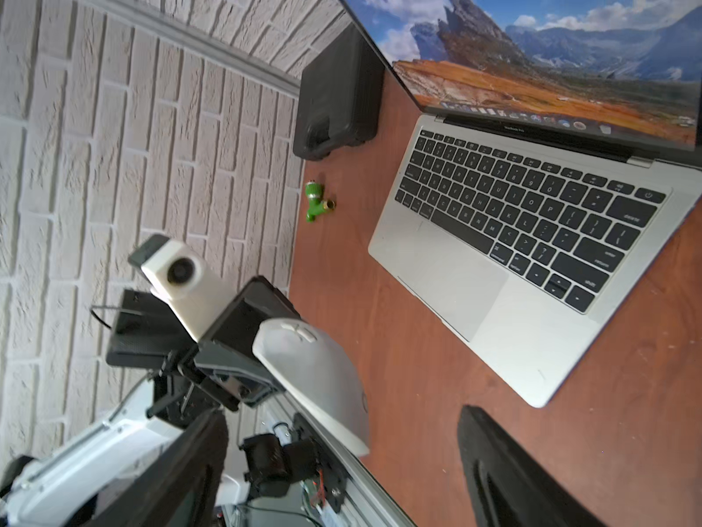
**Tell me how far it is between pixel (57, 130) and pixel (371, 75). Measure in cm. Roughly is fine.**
59 centimetres or so.

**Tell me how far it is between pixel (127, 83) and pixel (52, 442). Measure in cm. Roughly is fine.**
71 centimetres or so.

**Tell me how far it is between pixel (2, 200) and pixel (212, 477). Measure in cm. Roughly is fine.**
74 centimetres or so.

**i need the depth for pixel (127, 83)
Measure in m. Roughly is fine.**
The camera is 0.59 metres from pixel (127, 83).

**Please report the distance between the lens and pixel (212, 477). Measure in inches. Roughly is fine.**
Its depth is about 3 inches.

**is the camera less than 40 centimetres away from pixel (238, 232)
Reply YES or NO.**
NO

